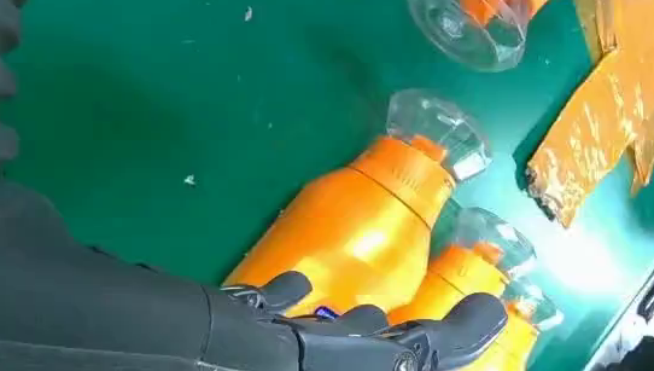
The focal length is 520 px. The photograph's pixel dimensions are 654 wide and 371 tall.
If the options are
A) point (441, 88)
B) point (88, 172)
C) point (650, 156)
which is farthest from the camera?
point (650, 156)

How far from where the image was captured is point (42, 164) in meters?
0.21

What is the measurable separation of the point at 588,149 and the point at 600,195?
0.303 feet

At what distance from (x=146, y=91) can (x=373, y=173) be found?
11.1cm

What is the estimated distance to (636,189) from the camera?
586mm

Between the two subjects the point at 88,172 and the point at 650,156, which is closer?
the point at 88,172

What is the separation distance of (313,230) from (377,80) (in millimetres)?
99

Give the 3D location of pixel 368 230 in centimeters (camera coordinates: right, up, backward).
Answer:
(2.1, -2.1, -24.9)

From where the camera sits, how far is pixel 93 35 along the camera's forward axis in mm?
205

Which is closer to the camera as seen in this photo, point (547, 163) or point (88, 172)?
point (88, 172)

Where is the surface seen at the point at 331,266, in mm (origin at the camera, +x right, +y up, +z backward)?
(3, -38, -244)

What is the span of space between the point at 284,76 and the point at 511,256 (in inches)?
7.93

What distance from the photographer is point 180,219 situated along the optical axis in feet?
0.85

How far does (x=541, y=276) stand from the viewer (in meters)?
0.52

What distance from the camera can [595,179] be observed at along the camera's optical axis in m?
0.50

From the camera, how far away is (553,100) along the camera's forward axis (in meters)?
0.41

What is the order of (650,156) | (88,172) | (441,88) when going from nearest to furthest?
(88,172), (441,88), (650,156)

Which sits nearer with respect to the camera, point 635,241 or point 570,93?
point 570,93

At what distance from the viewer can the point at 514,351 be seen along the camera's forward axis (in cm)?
40.5

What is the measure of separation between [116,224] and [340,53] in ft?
0.45

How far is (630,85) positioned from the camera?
0.47 meters

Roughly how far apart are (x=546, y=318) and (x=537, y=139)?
149 mm

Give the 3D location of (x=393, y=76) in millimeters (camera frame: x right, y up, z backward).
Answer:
(39, 63, -300)
